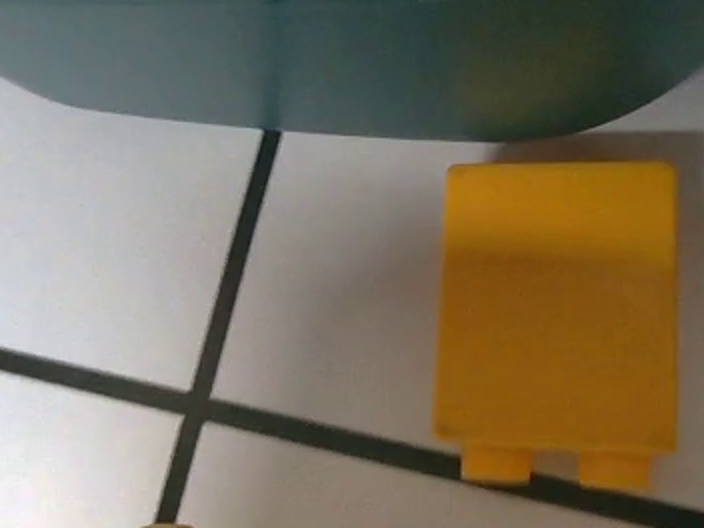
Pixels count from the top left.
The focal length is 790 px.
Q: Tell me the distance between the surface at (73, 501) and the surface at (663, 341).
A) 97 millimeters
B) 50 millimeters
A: A) 97 millimeters
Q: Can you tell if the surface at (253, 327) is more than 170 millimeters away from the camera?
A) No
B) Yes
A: A) No
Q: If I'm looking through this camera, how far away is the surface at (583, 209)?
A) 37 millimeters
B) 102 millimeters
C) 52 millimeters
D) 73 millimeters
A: B) 102 millimeters
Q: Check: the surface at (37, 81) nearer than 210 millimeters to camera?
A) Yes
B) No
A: A) Yes
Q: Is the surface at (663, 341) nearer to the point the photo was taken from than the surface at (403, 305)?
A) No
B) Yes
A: B) Yes
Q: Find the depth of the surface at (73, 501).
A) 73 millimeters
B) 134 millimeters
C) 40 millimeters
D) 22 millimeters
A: B) 134 millimeters
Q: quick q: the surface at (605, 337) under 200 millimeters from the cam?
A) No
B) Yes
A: B) Yes
